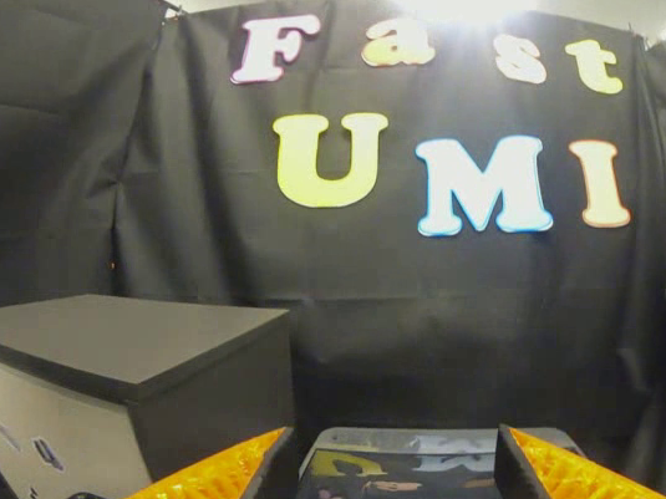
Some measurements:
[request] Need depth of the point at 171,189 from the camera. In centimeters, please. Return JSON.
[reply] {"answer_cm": 109.6}
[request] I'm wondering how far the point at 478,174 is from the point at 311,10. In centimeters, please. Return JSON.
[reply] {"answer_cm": 91.7}
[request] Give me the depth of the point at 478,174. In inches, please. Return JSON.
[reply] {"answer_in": 40.4}
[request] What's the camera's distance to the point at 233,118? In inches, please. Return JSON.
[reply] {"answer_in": 45.2}
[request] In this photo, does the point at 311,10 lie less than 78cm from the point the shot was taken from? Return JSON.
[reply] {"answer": false}
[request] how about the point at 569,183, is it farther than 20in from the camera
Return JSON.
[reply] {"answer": true}
